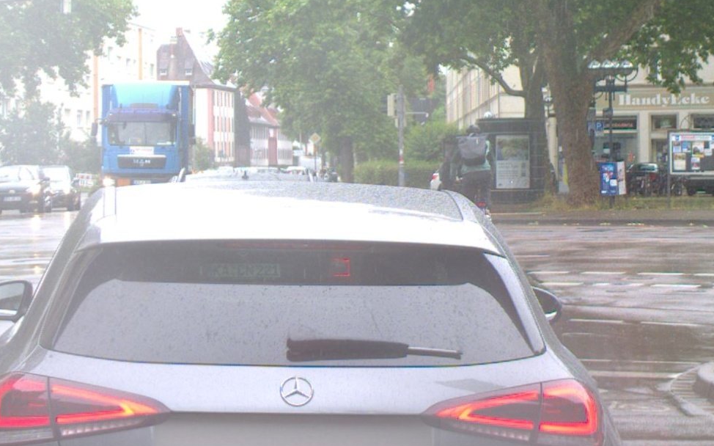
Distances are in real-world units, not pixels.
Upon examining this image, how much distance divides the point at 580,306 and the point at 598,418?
265 millimetres

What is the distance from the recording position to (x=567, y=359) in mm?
5874

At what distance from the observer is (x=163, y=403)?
583cm

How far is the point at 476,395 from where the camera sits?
5.85 metres

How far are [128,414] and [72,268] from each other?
36cm

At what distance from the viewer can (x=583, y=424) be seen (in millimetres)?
5941

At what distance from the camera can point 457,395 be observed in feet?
19.3

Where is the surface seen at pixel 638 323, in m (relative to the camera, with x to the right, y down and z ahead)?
(0.66, 0.23, 5.94)

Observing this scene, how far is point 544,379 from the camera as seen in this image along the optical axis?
5954 mm

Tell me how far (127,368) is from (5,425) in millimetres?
321

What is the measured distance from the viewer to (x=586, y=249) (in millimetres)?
5861

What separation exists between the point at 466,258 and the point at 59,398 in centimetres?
100

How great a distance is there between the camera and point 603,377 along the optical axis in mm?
5860

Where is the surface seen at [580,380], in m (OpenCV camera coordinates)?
(0.52, 0.36, 5.87)

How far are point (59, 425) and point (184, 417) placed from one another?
0.99ft

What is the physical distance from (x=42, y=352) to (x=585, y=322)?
1.27 meters

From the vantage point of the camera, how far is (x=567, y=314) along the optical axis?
19.3 feet

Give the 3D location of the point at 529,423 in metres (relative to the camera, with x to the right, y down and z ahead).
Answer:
(0.40, 0.47, 5.90)
